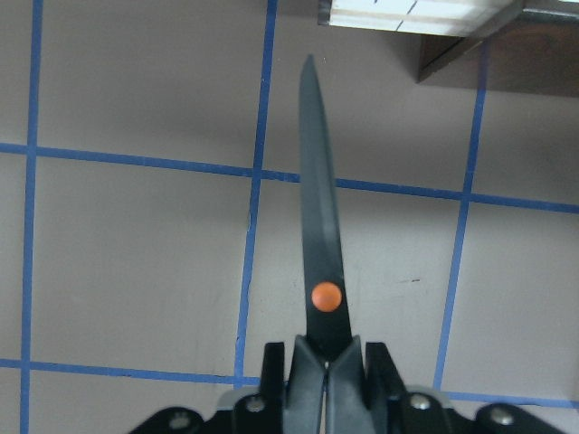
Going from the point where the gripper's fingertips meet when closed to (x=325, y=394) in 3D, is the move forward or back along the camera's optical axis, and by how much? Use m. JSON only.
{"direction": "back", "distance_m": 0.018}

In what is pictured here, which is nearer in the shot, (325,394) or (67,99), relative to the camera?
(325,394)

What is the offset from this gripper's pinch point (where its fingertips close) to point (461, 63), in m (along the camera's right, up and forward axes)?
(0.135, 0.192, 0.204)

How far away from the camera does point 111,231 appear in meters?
0.46

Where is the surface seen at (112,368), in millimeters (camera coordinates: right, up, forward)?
(-207, -174, 478)

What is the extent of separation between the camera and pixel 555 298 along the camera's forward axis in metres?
0.50

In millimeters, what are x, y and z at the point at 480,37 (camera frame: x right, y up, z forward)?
(138, 132, 308)

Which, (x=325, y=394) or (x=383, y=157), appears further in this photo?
(x=383, y=157)

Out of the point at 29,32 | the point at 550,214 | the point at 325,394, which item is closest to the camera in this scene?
the point at 325,394

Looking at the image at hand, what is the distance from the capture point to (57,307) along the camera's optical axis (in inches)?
18.33

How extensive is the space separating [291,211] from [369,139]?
11.7 centimetres

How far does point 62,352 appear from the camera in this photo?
472 mm

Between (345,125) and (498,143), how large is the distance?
6.89 inches

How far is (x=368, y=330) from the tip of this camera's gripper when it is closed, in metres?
0.35

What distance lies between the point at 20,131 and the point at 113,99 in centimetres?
10.4

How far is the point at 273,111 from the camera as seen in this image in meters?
0.45

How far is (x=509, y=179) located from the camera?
1.563ft

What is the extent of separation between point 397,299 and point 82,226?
0.36 meters

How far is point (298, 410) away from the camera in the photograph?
5.41 inches

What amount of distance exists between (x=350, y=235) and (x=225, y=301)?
0.16 m

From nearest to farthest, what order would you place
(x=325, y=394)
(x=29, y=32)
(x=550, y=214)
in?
(x=325, y=394), (x=29, y=32), (x=550, y=214)

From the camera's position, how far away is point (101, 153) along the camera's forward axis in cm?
44.8

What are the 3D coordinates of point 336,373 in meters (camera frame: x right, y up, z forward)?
(0.015, -0.053, 0.140)

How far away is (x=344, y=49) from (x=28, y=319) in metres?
0.46

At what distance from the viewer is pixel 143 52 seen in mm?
438

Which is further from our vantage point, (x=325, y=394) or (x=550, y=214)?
(x=550, y=214)

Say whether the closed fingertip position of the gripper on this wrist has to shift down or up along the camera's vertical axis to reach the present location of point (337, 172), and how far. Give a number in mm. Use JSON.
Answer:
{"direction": "up", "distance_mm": 107}
